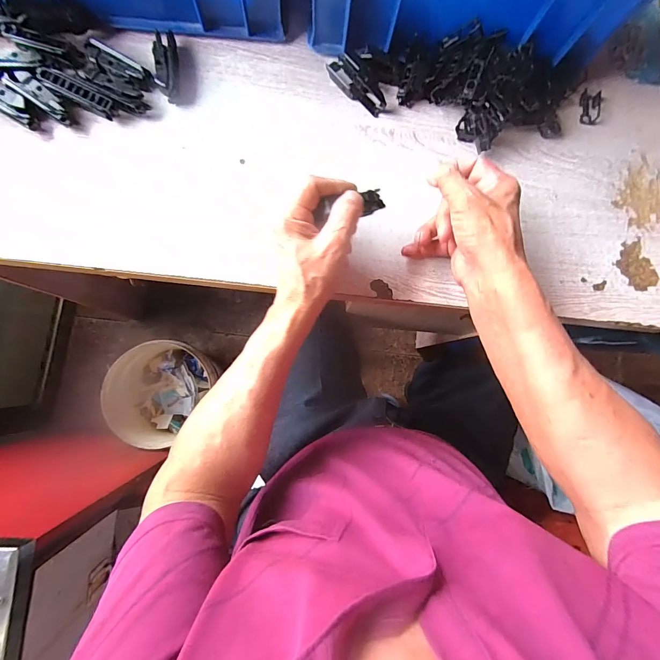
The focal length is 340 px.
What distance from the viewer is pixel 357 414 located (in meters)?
0.488

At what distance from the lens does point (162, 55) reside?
0.365 metres

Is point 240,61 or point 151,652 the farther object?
point 240,61

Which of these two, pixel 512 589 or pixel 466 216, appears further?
pixel 466 216

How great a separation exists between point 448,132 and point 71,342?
1207mm

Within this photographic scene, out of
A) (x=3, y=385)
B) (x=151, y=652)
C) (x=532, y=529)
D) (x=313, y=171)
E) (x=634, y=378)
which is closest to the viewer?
(x=151, y=652)

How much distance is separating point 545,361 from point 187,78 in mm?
468

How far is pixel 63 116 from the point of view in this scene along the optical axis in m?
0.351

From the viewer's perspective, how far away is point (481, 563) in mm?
233

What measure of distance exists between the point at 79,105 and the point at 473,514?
552 mm

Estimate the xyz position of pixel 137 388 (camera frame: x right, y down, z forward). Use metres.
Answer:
(-0.520, 0.157, 0.910)

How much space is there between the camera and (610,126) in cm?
41.4

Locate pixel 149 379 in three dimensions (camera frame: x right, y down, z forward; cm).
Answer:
(-49.9, 13.7, 93.3)

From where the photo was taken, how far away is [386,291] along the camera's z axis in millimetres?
370

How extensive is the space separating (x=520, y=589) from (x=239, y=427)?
240mm

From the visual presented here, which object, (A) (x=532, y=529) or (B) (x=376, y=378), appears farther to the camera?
(B) (x=376, y=378)

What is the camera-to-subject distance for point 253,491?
454 millimetres

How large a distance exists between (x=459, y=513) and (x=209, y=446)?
0.228 metres

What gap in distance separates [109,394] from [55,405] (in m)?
0.403

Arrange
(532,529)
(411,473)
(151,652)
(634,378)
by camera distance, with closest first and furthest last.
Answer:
(151,652) < (532,529) < (411,473) < (634,378)

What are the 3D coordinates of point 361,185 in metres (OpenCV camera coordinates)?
(0.037, -0.167, 0.389)

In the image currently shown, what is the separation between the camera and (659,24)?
43.3cm

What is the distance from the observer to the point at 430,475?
0.338m
